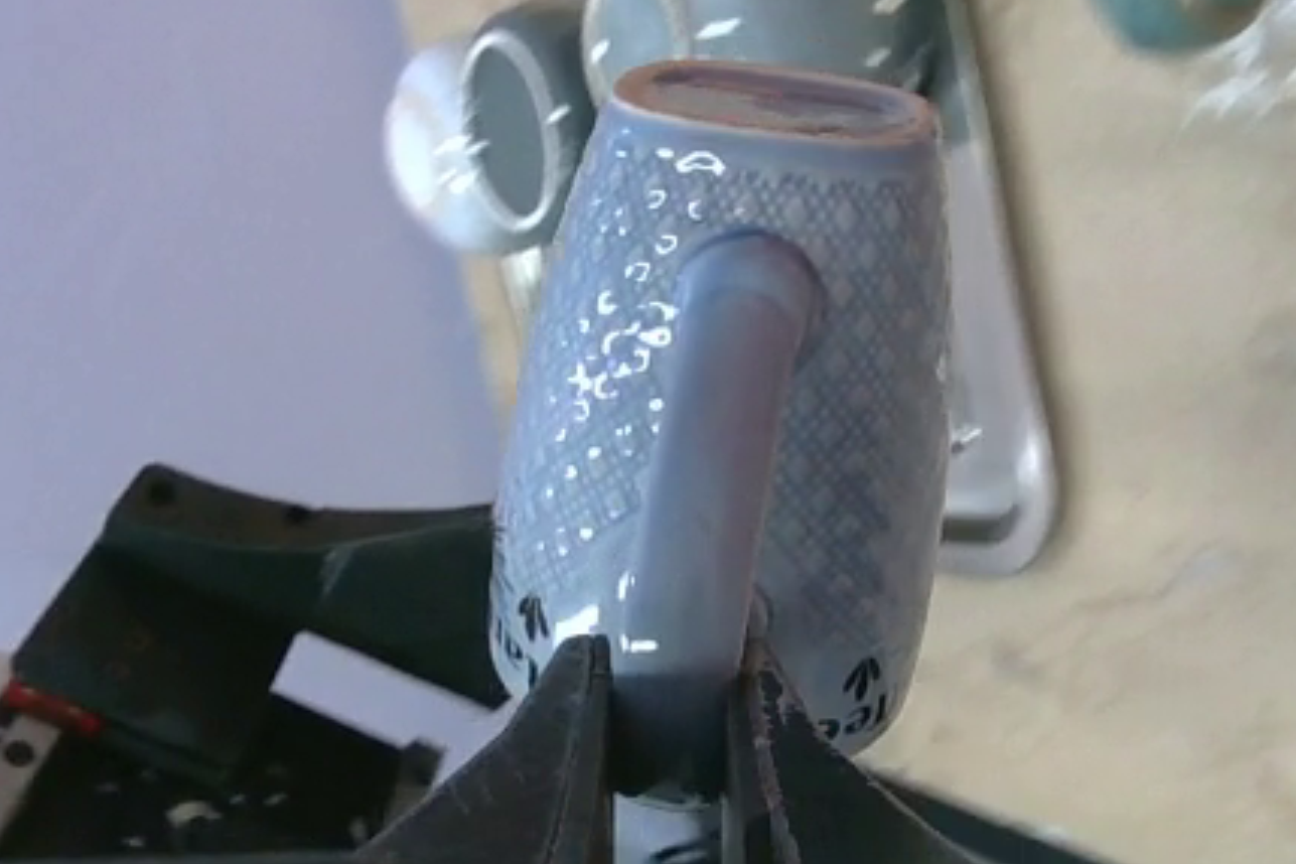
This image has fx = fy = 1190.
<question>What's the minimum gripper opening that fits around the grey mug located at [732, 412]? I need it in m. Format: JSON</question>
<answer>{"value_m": 0.058}</answer>
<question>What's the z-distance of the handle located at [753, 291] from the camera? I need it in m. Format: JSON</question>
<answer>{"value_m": 0.135}</answer>
